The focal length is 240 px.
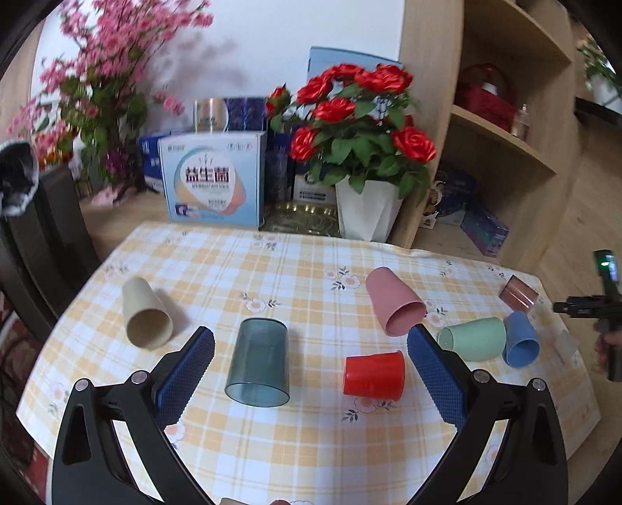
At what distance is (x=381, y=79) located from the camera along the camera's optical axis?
0.272 meters

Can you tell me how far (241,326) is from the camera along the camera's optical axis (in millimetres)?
268

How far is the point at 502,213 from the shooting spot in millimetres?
603

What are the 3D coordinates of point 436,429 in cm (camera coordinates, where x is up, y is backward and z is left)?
(-21.8, -21.4, -16.1)

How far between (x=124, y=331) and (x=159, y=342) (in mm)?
72

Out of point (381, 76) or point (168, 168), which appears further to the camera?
point (168, 168)

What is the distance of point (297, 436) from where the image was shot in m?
0.211

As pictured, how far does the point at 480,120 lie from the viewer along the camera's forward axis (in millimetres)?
324

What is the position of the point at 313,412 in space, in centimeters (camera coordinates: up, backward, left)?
(-17.9, -23.7, -0.5)

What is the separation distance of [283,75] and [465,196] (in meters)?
0.736

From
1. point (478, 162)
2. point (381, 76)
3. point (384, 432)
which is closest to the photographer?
point (384, 432)

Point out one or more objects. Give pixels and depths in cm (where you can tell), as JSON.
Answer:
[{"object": "wooden shelf", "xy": [505, 155]}, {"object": "white box", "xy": [212, 183], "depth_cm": 53.2}, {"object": "blue cup", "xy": [521, 343]}, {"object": "desk", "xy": [272, 447], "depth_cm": 19.6}]

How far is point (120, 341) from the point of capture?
25.8 cm

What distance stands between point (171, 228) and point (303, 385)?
470mm

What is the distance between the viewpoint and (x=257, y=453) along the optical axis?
0.187m

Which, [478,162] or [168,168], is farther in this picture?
[478,162]

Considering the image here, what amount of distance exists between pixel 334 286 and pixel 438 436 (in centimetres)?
30.0

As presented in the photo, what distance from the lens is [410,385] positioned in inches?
10.65
